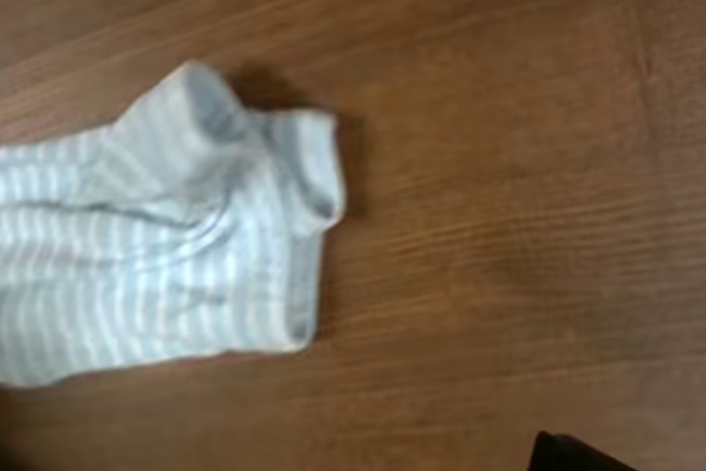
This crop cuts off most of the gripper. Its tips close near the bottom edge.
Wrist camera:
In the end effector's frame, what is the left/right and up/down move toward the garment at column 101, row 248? 7.6 centimetres left and 2.5 centimetres down
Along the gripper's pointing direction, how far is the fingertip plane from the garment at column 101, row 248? 14.5 centimetres
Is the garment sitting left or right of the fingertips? Left
